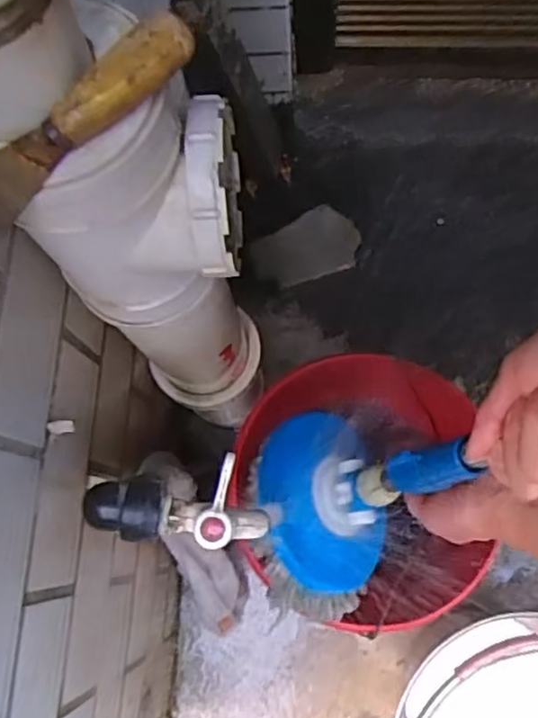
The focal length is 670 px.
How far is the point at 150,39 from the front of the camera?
0.293m

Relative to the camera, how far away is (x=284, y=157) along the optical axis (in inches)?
48.06

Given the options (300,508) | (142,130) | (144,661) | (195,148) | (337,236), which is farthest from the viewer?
(337,236)

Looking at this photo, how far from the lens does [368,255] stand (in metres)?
1.199

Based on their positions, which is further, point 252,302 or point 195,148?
point 252,302

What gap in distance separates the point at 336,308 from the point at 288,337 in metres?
0.103

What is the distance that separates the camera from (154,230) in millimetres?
395

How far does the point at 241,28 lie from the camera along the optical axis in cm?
104.3

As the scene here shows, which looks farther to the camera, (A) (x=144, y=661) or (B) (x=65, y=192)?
(A) (x=144, y=661)

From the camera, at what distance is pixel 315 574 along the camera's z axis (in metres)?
0.590

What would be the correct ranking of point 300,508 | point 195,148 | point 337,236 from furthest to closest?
1. point 337,236
2. point 300,508
3. point 195,148

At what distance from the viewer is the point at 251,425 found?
788 mm

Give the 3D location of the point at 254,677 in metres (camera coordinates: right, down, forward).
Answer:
(-0.022, 0.498, 1.084)

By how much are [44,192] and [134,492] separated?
0.223 metres

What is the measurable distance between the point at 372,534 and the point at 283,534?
87 mm

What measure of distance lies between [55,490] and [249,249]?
696 millimetres

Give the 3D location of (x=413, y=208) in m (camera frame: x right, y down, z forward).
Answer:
(0.269, -0.282, 1.217)

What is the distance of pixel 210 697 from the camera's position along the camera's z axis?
107.6cm

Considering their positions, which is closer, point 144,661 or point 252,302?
point 144,661

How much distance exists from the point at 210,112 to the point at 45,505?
33.6 centimetres

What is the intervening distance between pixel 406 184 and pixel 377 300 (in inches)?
9.10

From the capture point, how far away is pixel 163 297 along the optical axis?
47.9 cm

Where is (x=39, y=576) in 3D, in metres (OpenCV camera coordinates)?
(-0.179, 0.168, 0.538)
